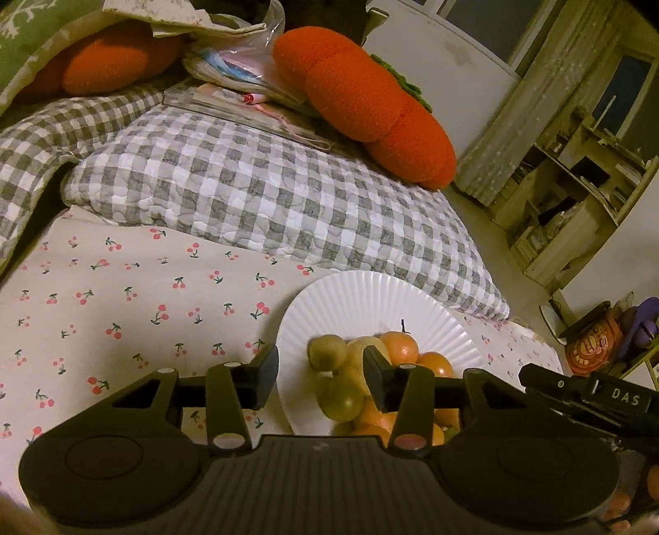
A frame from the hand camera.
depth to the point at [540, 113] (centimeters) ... 146.9
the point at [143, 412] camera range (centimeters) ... 6.5
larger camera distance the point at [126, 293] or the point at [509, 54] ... point at [509, 54]
